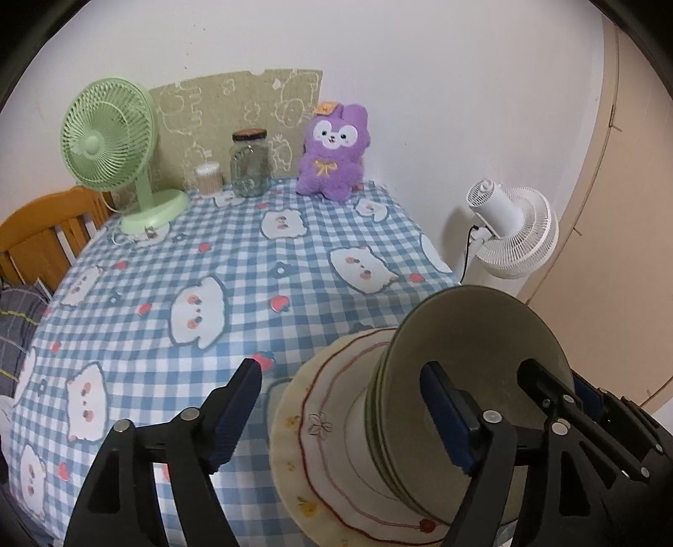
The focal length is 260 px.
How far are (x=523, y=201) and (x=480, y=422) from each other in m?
0.735

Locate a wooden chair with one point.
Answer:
[38,236]

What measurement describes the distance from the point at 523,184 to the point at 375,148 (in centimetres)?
59.0

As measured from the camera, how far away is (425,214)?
0.731 meters

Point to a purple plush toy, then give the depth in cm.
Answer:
(332, 152), 45.1 cm

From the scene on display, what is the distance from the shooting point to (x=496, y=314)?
0.134 meters

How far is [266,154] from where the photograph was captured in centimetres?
45.9

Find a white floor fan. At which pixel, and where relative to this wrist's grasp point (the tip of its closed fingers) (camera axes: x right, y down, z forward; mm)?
[513, 236], offset (460, -187, 428)

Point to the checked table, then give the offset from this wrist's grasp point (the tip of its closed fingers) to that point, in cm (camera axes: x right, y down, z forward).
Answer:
(236,269), offset (-14.1, -6.8, 20.3)

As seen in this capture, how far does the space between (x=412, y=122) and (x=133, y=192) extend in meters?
0.731

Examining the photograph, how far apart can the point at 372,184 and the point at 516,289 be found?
40.00 inches

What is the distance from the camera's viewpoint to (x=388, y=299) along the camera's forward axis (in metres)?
0.318

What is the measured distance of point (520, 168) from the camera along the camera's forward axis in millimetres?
646

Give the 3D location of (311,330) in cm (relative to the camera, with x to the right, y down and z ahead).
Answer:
(-3.0, 3.9, 27.5)

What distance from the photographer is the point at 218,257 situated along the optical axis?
349 millimetres

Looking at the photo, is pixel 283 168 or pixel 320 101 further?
pixel 283 168

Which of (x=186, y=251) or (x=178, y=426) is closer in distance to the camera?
(x=178, y=426)

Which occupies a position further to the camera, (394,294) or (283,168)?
(283,168)

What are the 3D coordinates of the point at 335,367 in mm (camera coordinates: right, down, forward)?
(-3, 55, 188)

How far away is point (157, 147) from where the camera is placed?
418 mm

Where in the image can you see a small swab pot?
(208,177)

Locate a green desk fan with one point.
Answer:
[113, 147]

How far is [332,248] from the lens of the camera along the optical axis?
1.266 feet
